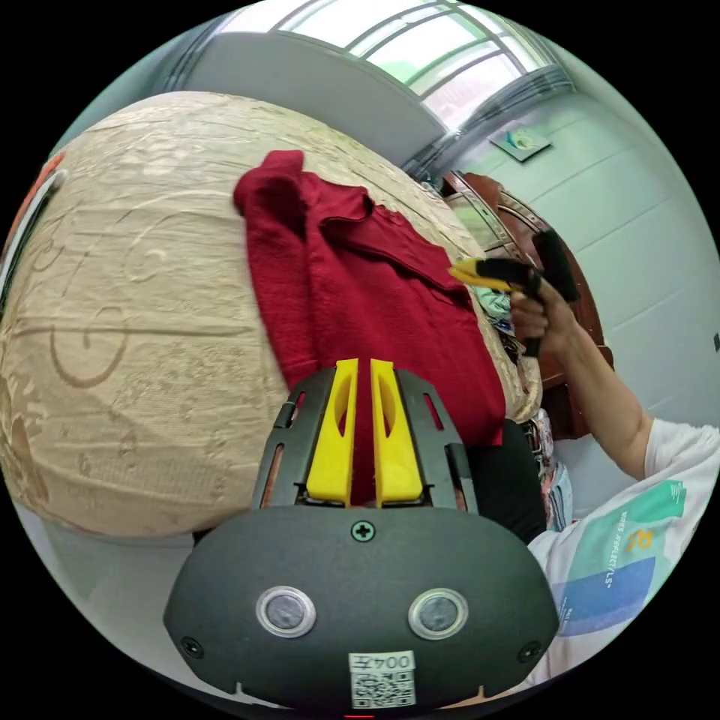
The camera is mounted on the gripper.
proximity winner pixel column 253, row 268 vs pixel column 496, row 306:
pixel column 253, row 268
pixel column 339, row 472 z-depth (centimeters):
6.7
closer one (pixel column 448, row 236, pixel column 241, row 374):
pixel column 241, row 374
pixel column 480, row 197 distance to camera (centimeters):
126.0
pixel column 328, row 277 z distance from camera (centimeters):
23.5
